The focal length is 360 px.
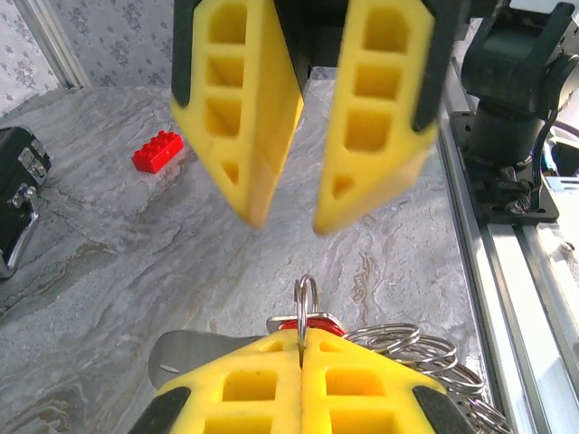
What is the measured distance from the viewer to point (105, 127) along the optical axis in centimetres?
55.1

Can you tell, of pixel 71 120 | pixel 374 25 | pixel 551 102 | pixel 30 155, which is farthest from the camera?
pixel 71 120

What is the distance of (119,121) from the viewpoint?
1.845ft

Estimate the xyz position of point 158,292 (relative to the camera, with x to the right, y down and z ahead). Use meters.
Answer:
(-0.119, 0.066, 0.311)

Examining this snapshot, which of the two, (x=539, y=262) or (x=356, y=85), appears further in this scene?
(x=539, y=262)

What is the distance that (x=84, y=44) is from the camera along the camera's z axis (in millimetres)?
723

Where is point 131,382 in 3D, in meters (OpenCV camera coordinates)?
(-0.118, 0.119, 0.255)

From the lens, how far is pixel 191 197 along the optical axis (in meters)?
0.40

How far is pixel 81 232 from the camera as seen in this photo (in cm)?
37.8

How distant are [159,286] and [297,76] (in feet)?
0.82

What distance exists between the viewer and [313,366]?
0.07 m

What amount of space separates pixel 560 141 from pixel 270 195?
441 millimetres

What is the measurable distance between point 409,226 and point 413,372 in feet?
0.93

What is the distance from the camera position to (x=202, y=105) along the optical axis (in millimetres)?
94

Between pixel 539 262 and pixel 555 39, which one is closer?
pixel 555 39

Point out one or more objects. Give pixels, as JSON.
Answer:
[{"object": "keyring", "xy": [425, 352]}]

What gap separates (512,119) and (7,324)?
1.599ft

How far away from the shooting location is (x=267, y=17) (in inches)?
3.56
